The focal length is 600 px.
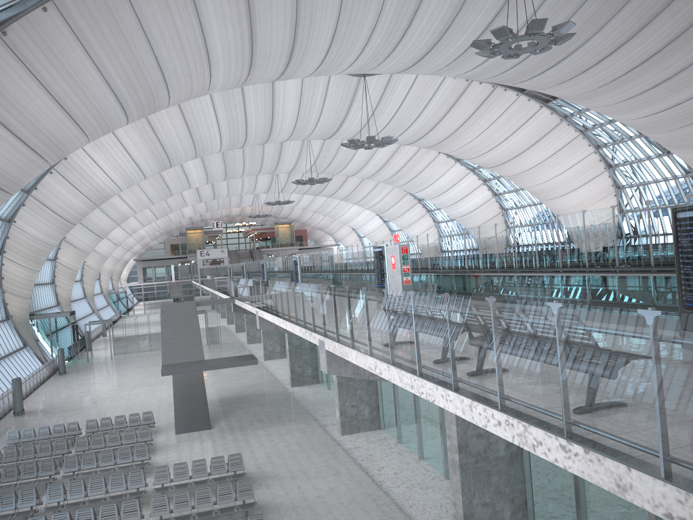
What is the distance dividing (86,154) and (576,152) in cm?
3795

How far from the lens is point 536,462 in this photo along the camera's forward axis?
42.4ft

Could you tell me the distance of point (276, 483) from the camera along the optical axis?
17.9 metres

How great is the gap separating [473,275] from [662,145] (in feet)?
119

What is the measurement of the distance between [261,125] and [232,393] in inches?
855

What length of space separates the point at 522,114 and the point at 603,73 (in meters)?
13.9

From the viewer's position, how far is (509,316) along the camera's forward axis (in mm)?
5282

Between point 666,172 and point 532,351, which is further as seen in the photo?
point 666,172

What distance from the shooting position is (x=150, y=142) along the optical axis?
136 ft

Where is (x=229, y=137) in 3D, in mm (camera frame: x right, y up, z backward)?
(-8773, 9256, -45237)

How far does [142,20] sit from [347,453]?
58.2 feet

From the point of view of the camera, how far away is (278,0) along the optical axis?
24648 mm

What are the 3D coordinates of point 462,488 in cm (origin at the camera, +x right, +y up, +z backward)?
(249, -492, -1292)

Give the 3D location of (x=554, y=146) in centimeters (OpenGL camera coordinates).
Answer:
(1734, 946, -5009)

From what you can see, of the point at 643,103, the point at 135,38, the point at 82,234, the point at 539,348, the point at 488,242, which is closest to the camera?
the point at 539,348

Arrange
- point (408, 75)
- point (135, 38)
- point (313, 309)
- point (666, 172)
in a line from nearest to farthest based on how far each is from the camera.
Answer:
1. point (313, 309)
2. point (135, 38)
3. point (408, 75)
4. point (666, 172)

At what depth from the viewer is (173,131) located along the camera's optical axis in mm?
41520

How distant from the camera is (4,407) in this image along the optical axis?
101 feet

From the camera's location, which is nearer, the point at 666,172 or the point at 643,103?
the point at 643,103

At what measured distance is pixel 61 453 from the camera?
21.7 meters

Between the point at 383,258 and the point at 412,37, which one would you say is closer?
the point at 383,258

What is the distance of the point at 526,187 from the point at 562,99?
12.3 m

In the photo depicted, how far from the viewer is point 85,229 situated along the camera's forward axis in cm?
5839
